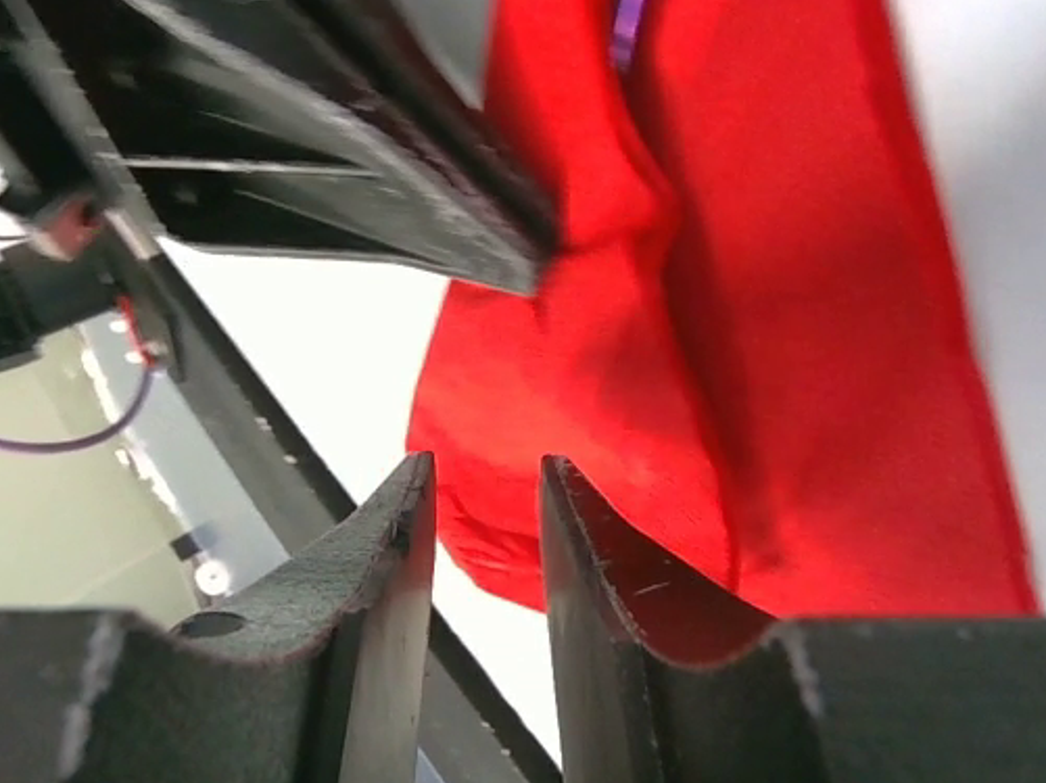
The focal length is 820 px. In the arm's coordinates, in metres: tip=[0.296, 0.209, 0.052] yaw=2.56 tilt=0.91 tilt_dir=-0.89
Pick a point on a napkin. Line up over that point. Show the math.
Napkin: at (756, 285)
Going straight down, the gripper lands at: (622, 388)
Offset right in the picture: about 0.022 m
Offset up in the picture: about 0.034 m
Picture right, in the arm's axes = (cos(yaw), sin(yaw)) = (cos(2.56), sin(2.56)) = (-0.836, 0.549)
Picture up, in the arm's axes = (-sin(yaw), cos(yaw)) = (-0.549, -0.836)
Move = offset right * picture right + offset up * picture up = 0.022 * (-0.836, 0.549) + 0.034 * (-0.549, -0.836) = (-0.037, -0.016) m
New position = tip + move = (0.296, 0.209) + (-0.037, -0.016) = (0.259, 0.193) m
Distance to move = sqrt((-0.037)^2 + (-0.016)^2) = 0.040 m
Lined up before moving (within 0.02 m)? 0.040 >= 0.02, so no
